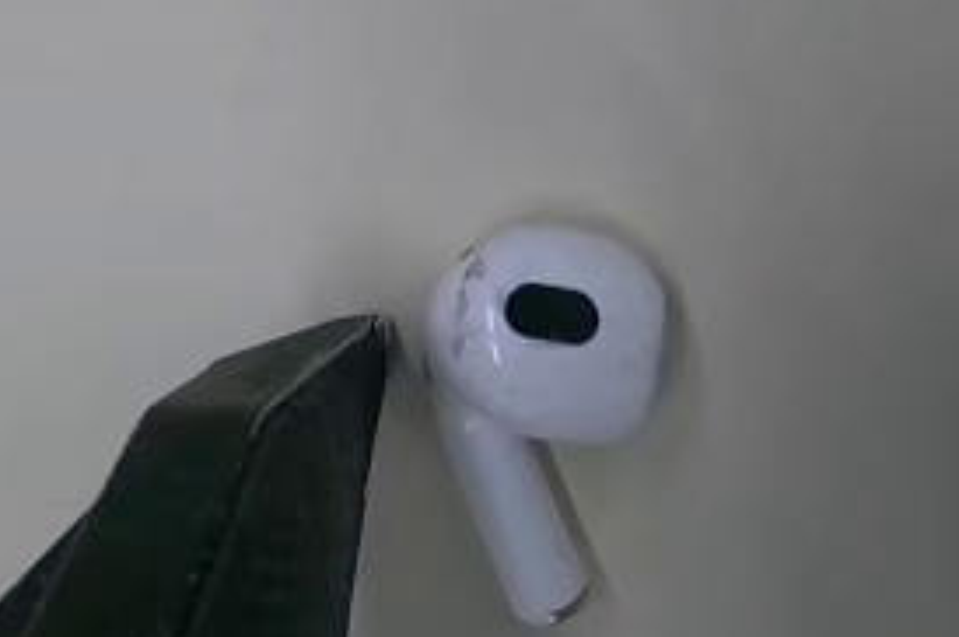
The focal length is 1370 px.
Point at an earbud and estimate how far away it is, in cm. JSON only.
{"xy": [547, 323], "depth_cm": 10.0}
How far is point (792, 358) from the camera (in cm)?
10.4
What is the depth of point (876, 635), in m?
0.109
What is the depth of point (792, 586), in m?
0.108
